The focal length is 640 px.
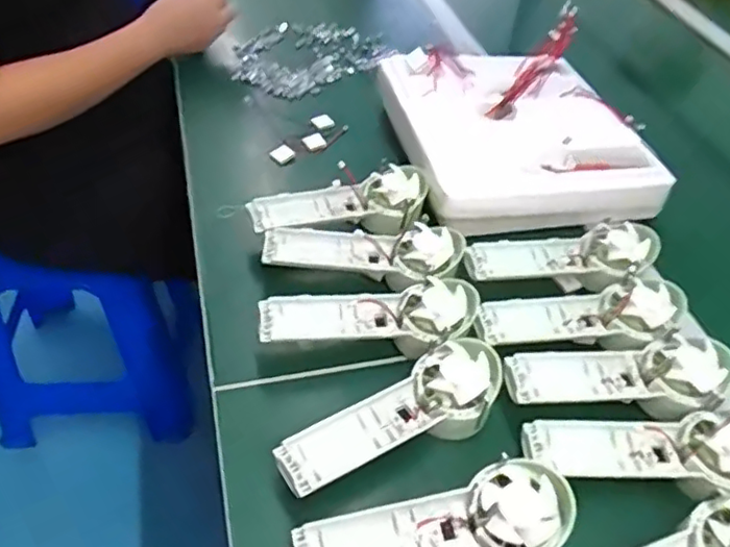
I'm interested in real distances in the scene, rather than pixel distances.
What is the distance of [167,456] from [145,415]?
9.2 centimetres

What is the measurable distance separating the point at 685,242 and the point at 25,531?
1252 mm

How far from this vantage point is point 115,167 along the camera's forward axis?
41.86 inches

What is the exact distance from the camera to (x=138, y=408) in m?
1.223

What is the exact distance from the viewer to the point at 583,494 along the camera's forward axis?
0.446m

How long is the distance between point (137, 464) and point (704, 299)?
1.051 m

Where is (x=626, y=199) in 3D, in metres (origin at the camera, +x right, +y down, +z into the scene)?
(0.259, -0.074, 0.636)

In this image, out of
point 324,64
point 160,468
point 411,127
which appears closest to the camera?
point 411,127

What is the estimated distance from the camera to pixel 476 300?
1.728 feet

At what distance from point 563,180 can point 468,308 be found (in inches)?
6.76

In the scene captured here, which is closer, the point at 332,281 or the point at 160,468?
the point at 332,281

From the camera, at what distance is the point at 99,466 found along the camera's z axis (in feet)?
4.005

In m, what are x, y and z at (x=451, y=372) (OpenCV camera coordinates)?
(0.065, 0.075, 0.482)

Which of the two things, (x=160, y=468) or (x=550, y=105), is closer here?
(x=550, y=105)

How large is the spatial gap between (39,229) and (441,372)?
3.205 ft

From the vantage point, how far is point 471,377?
1.578 feet

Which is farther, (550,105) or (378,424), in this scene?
(550,105)

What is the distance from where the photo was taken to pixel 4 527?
3.785ft

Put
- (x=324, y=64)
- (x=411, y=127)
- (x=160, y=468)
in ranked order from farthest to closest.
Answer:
(x=160, y=468) > (x=324, y=64) > (x=411, y=127)

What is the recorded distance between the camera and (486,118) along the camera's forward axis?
2.246 feet

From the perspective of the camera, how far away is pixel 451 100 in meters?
0.705

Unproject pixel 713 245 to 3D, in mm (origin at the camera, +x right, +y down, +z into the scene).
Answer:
(535, -43, 982)

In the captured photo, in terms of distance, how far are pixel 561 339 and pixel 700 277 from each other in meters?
0.591
